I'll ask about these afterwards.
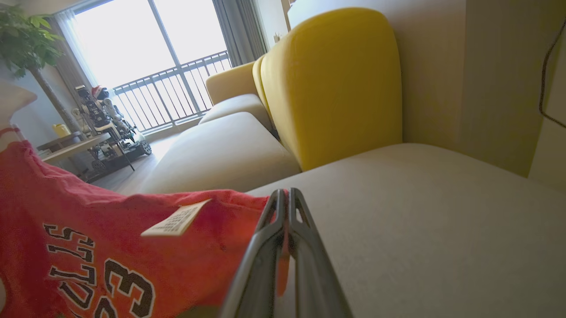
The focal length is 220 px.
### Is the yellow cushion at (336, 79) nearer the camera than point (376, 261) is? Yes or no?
no

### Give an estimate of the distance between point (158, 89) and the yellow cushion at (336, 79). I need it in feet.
13.0 feet

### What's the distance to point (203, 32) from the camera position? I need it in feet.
11.1 feet

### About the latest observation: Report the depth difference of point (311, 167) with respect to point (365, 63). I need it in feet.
0.5 feet

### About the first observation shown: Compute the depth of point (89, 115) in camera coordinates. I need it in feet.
8.0 feet

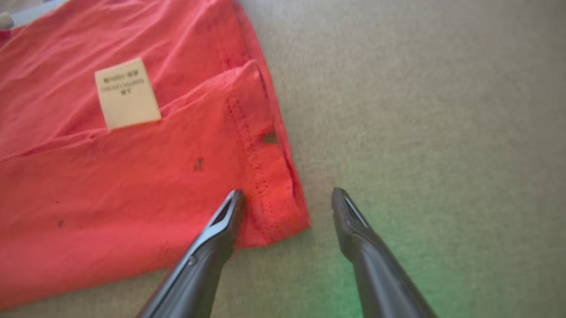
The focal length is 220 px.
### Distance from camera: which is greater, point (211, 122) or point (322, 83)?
point (322, 83)

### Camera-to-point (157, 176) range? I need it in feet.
0.4 feet

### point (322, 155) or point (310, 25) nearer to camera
point (322, 155)

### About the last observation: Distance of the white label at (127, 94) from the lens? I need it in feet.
0.4 feet

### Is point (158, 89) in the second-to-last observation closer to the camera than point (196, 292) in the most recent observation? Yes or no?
no

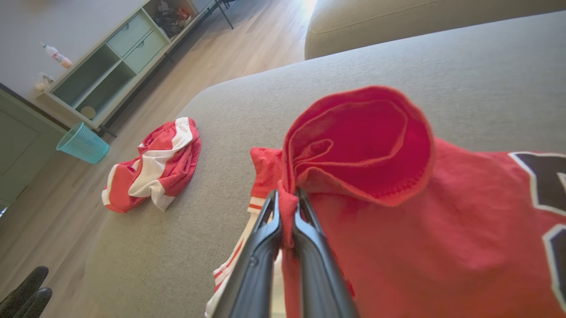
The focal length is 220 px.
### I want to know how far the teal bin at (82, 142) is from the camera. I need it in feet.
4.9 feet

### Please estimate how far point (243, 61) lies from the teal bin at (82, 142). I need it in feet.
4.1 feet

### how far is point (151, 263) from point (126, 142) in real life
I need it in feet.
5.6 feet

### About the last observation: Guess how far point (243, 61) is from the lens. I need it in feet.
4.8 feet

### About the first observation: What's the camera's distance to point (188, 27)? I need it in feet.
10.9 feet

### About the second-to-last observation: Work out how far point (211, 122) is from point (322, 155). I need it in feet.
0.2 feet

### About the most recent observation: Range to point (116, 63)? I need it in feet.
5.6 feet

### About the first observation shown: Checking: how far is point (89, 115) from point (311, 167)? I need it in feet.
9.8 feet

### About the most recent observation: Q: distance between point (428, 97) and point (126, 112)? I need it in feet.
8.0 feet

